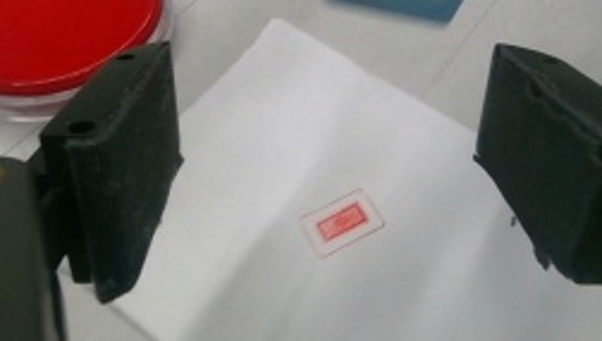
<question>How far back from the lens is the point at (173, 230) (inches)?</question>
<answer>The camera is 5.8 inches from the point at (173, 230).</answer>
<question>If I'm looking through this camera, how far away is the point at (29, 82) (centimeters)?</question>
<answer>15.2 centimeters or so.</answer>
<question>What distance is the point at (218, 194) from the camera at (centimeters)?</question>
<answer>Roughly 15.3 centimeters.</answer>
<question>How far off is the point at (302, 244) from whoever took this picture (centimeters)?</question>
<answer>Its depth is about 14.7 centimeters.</answer>
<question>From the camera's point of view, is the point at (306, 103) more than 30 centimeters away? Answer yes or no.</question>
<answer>no</answer>
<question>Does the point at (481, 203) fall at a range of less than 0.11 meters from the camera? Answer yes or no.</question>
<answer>no</answer>
